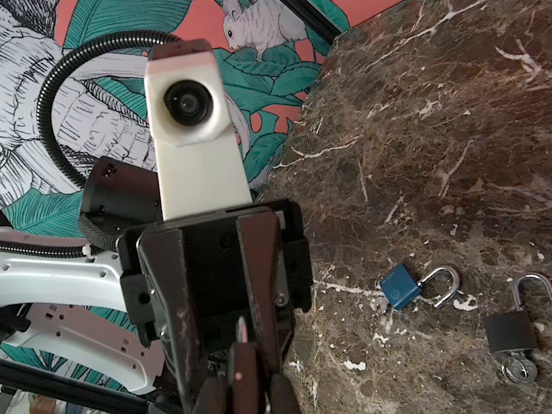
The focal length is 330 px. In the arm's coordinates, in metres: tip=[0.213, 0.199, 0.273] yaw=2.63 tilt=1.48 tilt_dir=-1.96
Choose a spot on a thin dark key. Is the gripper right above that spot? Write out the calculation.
Thin dark key: pixel (244, 389)
Where the gripper would land: below the image
Error right in the image ≈ 0.011 m
Error up in the image ≈ -0.006 m (as if seen from straight overhead; perspective puts the point's pixel above the landing spot)
Image right, in the arm's axes = (cos(yaw), sin(yaw)) = (cos(2.63), sin(2.63)) = (-0.872, 0.490)
Image up, in the arm's axes = (-sin(yaw), cos(yaw)) = (-0.490, -0.872)
Move = error right · image right + error up · image up = 0.011 · (-0.872, 0.490) + (-0.006) · (-0.490, -0.872) = (-0.007, 0.011) m
Goal = tip + move = (0.213, 0.199) + (-0.007, 0.011) = (0.206, 0.210) m
Length of the move = √((-0.007)² + 0.011²) = 0.013 m
Lined up (within 0.02 m)? 0.013 < 0.02, so yes
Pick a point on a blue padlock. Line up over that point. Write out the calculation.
Blue padlock: pixel (401, 292)
Where the gripper would land: below the image
Error right in the image ≈ -0.041 m
Error up in the image ≈ 0.189 m
Image right, in the arm's axes = (cos(yaw), sin(yaw)) = (cos(2.63), sin(2.63)) = (-0.872, 0.490)
Image up, in the arm's axes = (-sin(yaw), cos(yaw)) = (-0.490, -0.872)
Move = error right · image right + error up · image up = -0.041 · (-0.872, 0.490) + 0.189 · (-0.490, -0.872) = (-0.057, -0.185) m
Goal = tip + move = (0.213, 0.199) + (-0.057, -0.185) = (0.156, 0.014) m
Length of the move = √((-0.057)² + (-0.185)²) = 0.194 m
Lined up before moving (within 0.02 m)? 0.194 ≥ 0.02, so no
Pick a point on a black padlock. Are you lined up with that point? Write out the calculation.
Black padlock: pixel (509, 333)
Where the gripper would land: below the image
Error right in the image ≈ 0.023 m
Error up in the image ≈ 0.108 m
Image right, in the arm's axes = (cos(yaw), sin(yaw)) = (cos(2.63), sin(2.63)) = (-0.872, 0.490)
Image up, in the arm's axes = (-sin(yaw), cos(yaw)) = (-0.490, -0.872)
Move = error right · image right + error up · image up = 0.023 · (-0.872, 0.490) + 0.108 · (-0.490, -0.872) = (-0.073, -0.083) m
Goal = tip + move = (0.213, 0.199) + (-0.073, -0.083) = (0.140, 0.116) m
Length of the move = √((-0.073)² + (-0.083)²) = 0.111 m
Lined up (within 0.02 m)? 0.111 ≥ 0.02, so no
